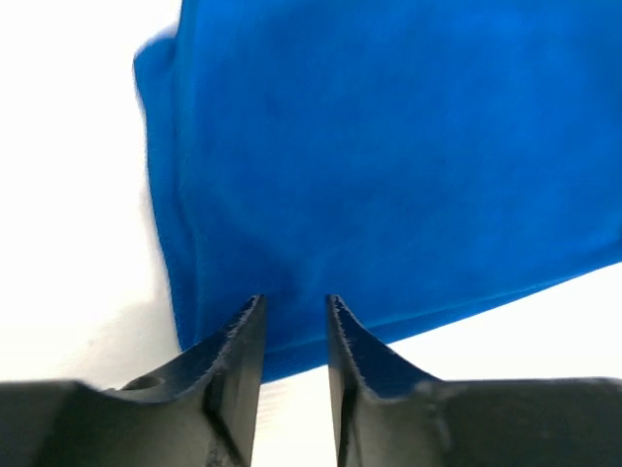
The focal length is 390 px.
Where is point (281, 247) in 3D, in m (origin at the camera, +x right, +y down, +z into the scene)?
(-0.013, 0.006, 0.167)

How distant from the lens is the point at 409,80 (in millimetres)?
176

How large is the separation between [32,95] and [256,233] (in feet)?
0.312

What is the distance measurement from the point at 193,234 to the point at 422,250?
0.361ft

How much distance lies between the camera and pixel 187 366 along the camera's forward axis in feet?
0.270

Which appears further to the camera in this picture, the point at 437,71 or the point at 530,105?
the point at 530,105

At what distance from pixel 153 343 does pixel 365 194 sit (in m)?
0.114

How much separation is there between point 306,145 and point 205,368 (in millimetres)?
109

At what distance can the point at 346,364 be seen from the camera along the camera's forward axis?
8.3cm

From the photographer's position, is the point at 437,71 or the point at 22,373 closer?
the point at 22,373

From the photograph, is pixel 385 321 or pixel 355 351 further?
pixel 385 321

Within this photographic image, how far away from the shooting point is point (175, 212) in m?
0.154

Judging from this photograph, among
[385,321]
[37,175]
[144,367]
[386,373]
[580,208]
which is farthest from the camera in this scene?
[580,208]

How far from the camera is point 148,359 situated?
0.543 feet

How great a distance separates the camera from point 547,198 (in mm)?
212

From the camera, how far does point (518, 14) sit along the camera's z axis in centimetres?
18.7

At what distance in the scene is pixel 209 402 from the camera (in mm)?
66

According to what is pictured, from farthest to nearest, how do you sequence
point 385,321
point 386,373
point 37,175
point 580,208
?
point 580,208 > point 385,321 > point 37,175 > point 386,373

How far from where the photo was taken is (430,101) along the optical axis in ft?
0.594

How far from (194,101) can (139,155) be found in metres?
0.031

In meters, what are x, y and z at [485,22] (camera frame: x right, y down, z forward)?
(0.084, -0.101, 0.182)

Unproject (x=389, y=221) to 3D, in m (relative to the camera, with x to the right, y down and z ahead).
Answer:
(0.038, -0.006, 0.184)

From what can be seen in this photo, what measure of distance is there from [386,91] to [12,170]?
0.500ft
